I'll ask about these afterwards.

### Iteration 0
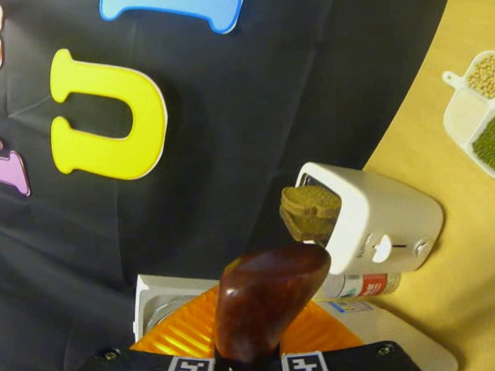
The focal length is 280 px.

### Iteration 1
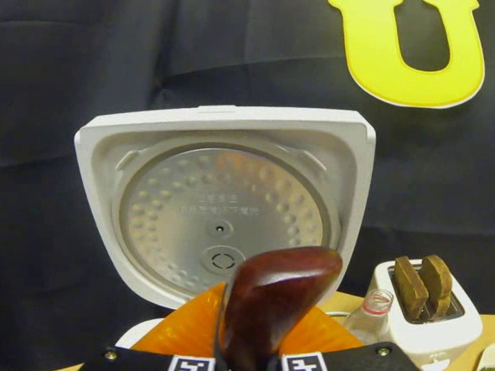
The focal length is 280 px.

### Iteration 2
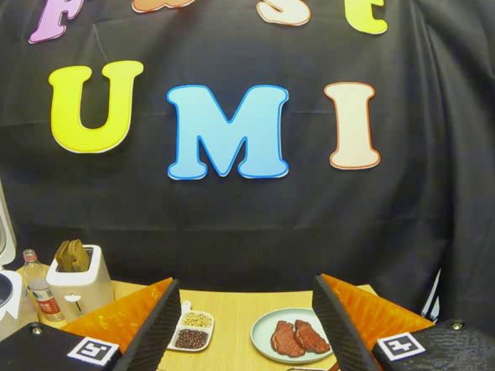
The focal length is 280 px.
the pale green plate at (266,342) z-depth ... 48.6 cm
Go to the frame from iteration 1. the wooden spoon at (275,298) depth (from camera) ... 6.8 cm
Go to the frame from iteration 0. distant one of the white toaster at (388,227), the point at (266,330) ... the white toaster at (388,227)
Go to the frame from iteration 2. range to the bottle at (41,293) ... 43.3 cm
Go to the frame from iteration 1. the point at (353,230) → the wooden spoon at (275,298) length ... 15.1 cm
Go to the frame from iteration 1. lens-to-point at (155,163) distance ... 18.2 cm
